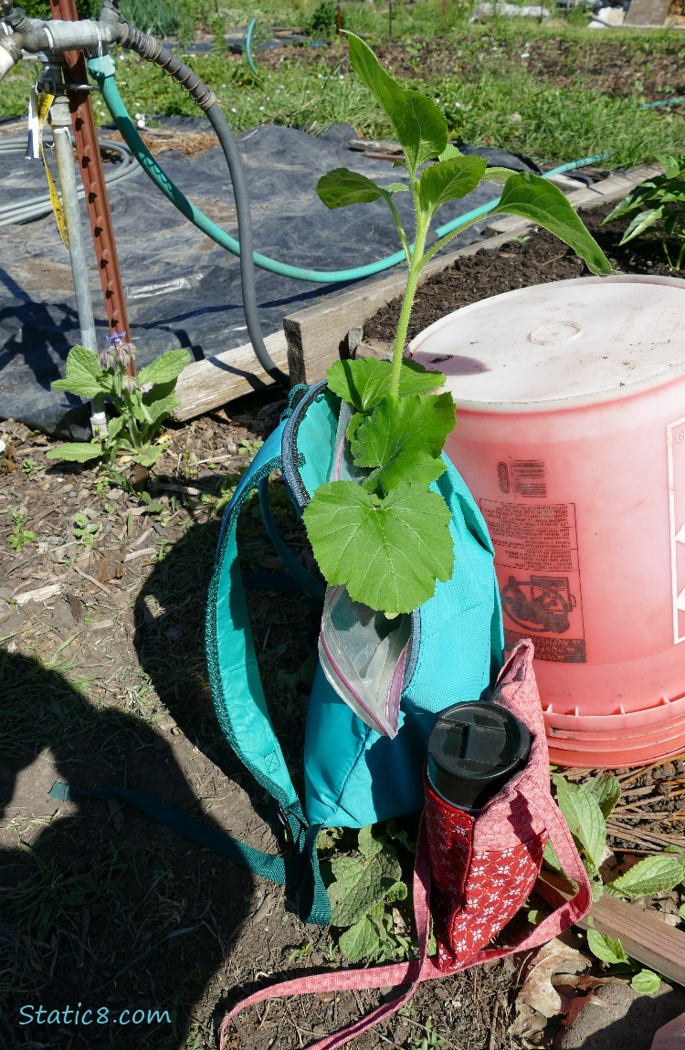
The distance from the camera to the teal backpack located at (332, 723) is 90.0 centimeters.
The distance from the camera to the plastic zip bag located at (363, 635) is 87.1 centimeters.
The distance from the camera to the metal pipe located at (75, 240) is 134.1 centimeters.
The distance from the camera to pixel (409, 437) is 85.8 centimeters.
The distance from the camera to pixel (495, 414) is 88.3 centimeters.
